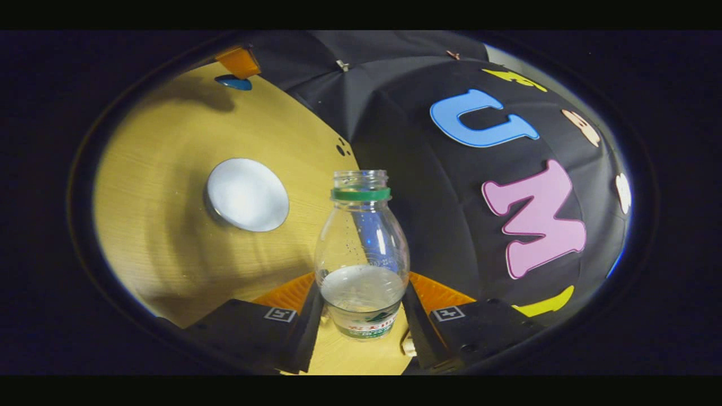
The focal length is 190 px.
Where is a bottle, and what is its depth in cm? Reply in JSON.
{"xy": [362, 248], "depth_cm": 9.9}
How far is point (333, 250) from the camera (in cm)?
10.3
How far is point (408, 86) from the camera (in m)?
0.545
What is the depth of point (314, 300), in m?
0.101
